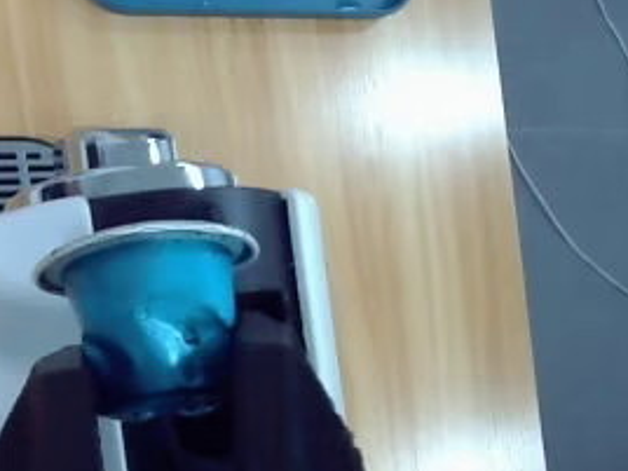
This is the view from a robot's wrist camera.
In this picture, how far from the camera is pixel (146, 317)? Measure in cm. approximately 10.2 centimetres
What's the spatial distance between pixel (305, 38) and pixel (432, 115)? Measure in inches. approximately 4.2 inches
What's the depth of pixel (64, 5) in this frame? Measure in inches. approximately 14.8 inches
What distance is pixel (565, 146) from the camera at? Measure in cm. approximately 186.1 centimetres
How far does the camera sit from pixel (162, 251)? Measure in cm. approximately 10.7 centimetres
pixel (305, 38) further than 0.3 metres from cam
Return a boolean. true
